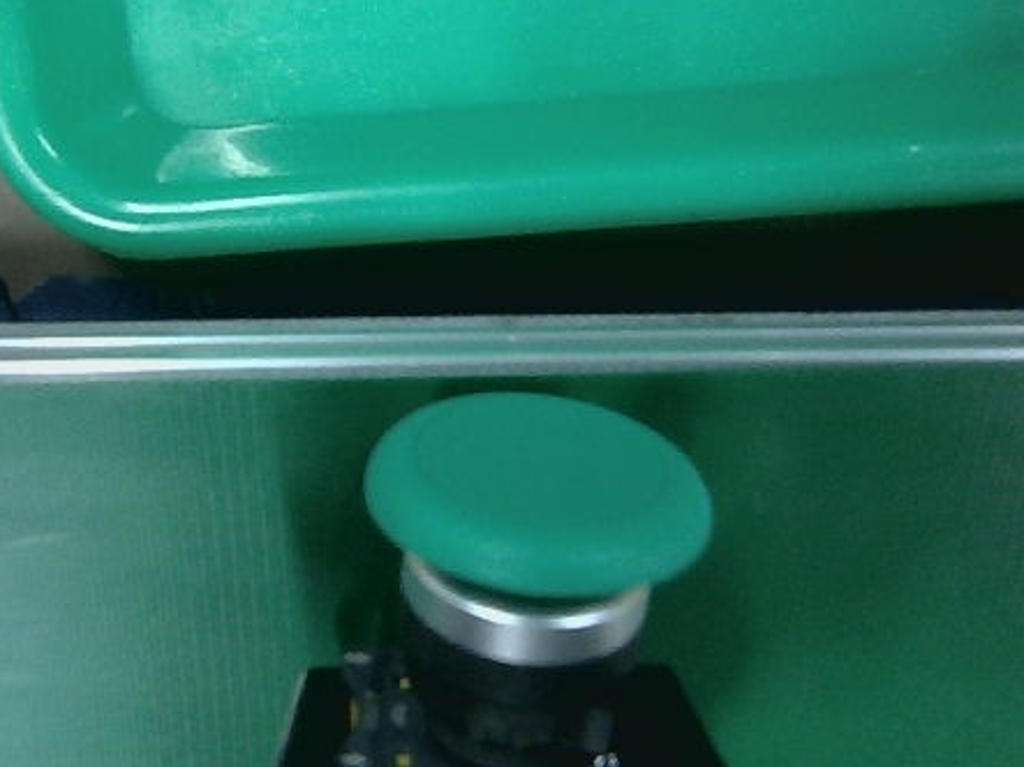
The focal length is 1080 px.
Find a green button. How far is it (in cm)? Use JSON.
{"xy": [535, 495], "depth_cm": 12.4}
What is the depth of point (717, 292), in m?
0.21
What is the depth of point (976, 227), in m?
0.20
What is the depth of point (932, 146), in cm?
17.4
